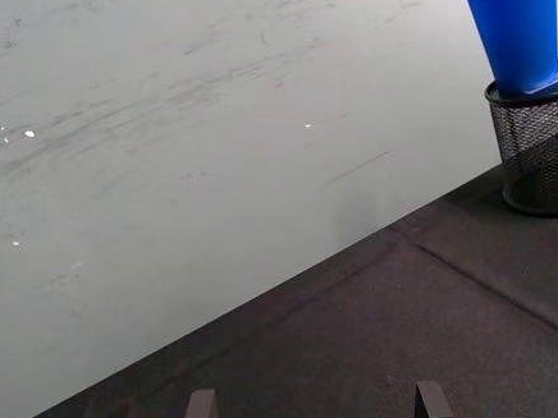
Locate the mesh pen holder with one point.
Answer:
[553,141]

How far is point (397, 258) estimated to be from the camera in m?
0.41

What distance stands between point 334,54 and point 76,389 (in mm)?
593

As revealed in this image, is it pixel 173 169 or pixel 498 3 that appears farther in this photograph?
pixel 173 169

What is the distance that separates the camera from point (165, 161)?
2.158 ft

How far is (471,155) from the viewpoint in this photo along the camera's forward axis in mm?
779

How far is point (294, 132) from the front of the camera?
691 millimetres

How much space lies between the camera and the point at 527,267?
0.34 m

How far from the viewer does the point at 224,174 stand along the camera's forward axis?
68.4cm

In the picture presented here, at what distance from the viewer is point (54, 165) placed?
625mm

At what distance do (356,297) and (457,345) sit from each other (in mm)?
98

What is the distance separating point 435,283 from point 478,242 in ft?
0.18

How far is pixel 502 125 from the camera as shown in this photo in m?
0.38

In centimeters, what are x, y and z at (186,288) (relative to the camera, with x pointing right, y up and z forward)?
(-13.1, -11.2, 72.2)

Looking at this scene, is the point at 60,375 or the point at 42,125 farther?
the point at 60,375

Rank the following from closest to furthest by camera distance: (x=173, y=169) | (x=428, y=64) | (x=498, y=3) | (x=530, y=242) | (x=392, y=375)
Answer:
(x=392, y=375) → (x=498, y=3) → (x=530, y=242) → (x=173, y=169) → (x=428, y=64)

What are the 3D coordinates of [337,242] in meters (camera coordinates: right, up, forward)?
(0.089, -0.050, 0.765)

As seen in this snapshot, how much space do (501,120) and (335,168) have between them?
360 millimetres
